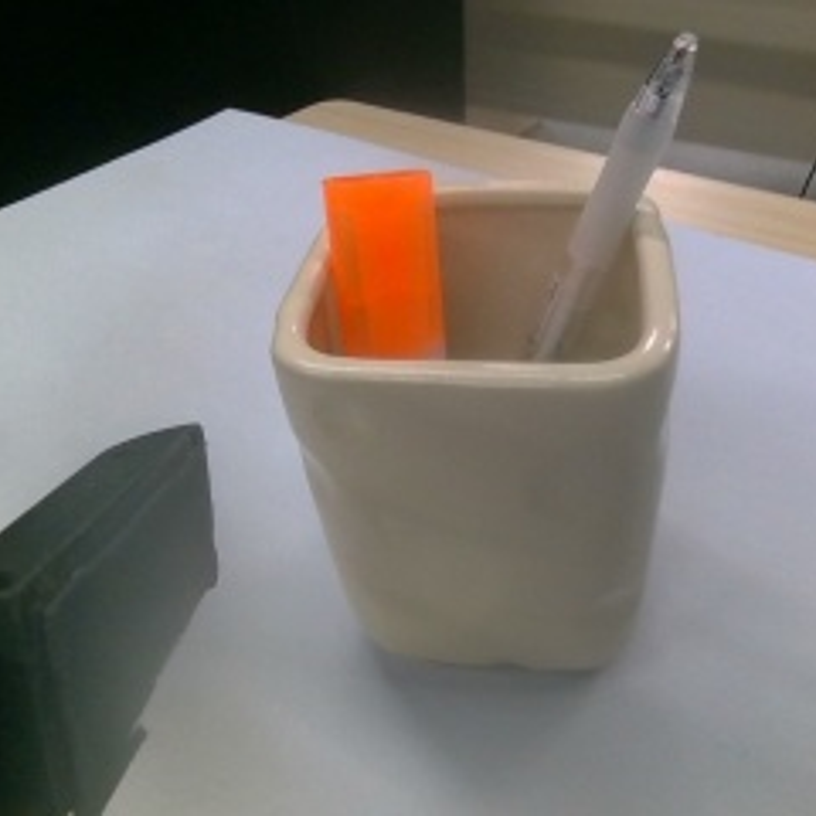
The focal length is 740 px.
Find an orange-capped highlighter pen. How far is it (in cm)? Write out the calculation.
Pixel: (382, 202)
Opposite edges: (330, 271), (435, 262)
Apparent size = √((435 − 330)² + (271 − 262)²) = 105 px
Real size ≈ 2.3 cm
Distance = focal length × real size / apparent size = 740 × 2.3 / 105 = 16.2 cm
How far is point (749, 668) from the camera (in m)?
0.200
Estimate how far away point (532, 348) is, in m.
0.204
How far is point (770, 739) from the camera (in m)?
0.185
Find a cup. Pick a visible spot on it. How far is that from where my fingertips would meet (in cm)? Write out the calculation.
Where the fingertips would meet: pixel (526, 450), depth ≈ 11.2 cm
Cup: pixel (481, 450), depth ≈ 14.0 cm
Forward = object depth − fingertip depth = 14.0 − 11.2 = 2.8 cm
Right of the fingertips ≈ -0.6 cm
Down from the fingertips ≈ 0.2 cm
Distance = √(forward² + right² + down²) = √(2.8² + (-0.6)² + 0.2²) = 2.9 cm
